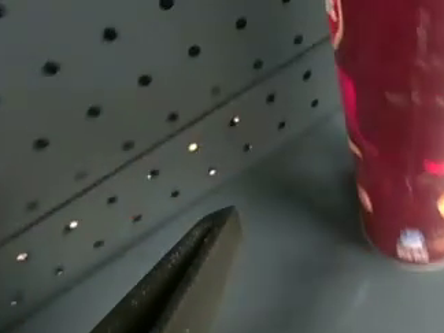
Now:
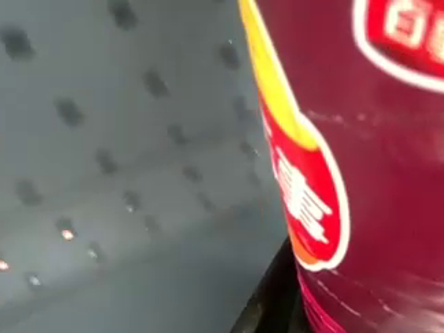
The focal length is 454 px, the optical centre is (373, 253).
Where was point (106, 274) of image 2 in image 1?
[267, 171]
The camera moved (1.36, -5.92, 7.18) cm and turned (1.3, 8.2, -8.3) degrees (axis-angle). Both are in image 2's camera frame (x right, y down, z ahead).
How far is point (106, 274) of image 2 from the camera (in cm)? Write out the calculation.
Same point in image 1: (267, 171)
Lens distortion: small
Without the rotation = (267, 171) rotated by (-1.3, -8.2, 8.3) degrees = (209, 158)
Disparity in y = 158 - 274 = -116 px
Pixels from centre = 158 - 253 = -95 px
Depth = (focal length · move down - pixels from centre · move ahead) / disparity = (454 · (-5.92) - (-95) · 7.18) / (-116) = (-2687.68 - (-682.1)) / (-116) = -2005.58 / (-116) = 17.3 cm
